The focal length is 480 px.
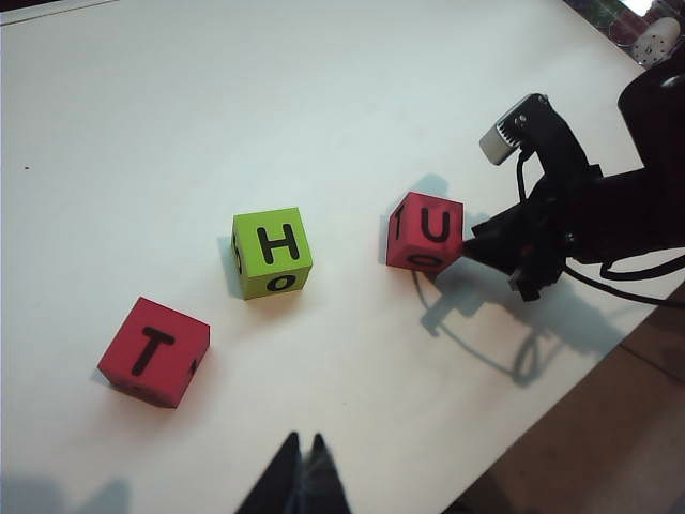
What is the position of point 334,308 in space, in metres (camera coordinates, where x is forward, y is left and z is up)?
(0.408, 0.015, -0.043)

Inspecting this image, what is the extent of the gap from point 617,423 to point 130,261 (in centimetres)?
131.9

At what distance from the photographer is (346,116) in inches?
19.64

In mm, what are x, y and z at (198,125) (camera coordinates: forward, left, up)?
(447, 141, 122)

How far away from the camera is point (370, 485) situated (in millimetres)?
357

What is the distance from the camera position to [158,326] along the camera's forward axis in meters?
0.318

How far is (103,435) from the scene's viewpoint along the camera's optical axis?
327 millimetres

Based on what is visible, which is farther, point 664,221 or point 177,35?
point 177,35

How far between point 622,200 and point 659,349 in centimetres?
135.0

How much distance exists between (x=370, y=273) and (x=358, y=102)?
19.5cm

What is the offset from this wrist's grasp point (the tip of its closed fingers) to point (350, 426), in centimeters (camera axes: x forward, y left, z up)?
(27.6, -0.8, -9.1)

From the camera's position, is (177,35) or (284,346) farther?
(177,35)

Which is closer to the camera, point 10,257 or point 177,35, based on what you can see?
point 10,257

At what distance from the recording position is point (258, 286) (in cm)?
36.9

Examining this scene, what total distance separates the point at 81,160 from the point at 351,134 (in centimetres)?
24.3

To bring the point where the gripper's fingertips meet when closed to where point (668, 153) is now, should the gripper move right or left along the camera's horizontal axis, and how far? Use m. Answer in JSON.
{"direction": "right", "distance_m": 0.184}

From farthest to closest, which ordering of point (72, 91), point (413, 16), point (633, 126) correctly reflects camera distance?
point (413, 16)
point (72, 91)
point (633, 126)

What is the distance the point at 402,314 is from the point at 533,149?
17.0cm

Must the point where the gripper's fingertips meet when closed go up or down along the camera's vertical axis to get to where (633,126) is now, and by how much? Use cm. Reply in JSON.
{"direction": "up", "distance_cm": 11.3}

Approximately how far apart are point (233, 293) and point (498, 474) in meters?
0.989

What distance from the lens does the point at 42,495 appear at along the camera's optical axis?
11.98 inches

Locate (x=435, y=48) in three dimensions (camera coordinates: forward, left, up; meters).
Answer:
(0.578, -0.099, 0.248)

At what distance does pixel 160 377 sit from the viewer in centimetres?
30.6

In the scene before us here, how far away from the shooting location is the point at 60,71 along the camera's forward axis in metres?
0.434

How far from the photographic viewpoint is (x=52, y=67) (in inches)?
17.04

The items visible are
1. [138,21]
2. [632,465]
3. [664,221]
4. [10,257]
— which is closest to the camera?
[664,221]

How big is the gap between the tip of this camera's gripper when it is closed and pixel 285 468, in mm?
11
